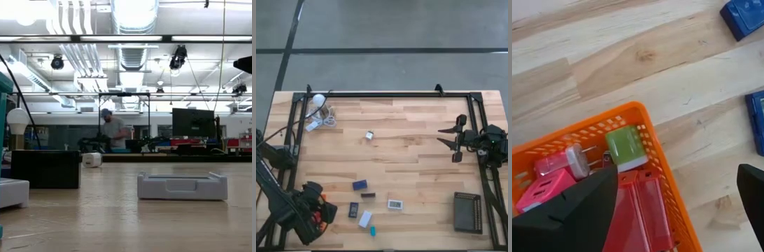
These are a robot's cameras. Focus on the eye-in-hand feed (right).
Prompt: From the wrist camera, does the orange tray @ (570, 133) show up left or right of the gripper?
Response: Easy: left.

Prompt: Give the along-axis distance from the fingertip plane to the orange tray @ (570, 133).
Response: 0.055 m.

